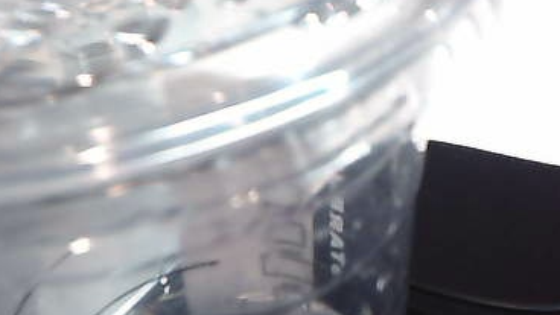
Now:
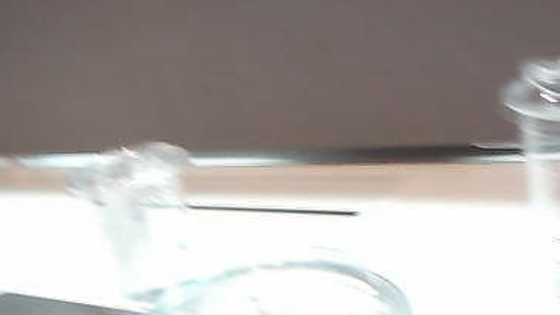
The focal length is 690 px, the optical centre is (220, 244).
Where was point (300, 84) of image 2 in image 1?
out of view
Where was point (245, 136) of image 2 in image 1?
out of view
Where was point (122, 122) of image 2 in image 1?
out of view
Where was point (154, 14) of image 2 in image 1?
out of view
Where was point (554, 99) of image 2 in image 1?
out of view
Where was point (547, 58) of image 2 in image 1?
out of view
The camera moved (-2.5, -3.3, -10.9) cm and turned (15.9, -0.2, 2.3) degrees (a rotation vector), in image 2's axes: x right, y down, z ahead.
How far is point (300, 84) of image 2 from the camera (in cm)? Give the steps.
In image 1: out of view, so can't triangulate
Estimated depth ≈ 73.6 cm
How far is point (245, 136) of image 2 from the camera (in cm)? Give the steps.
In image 1: out of view, so can't triangulate
Estimated depth ≈ 81.1 cm
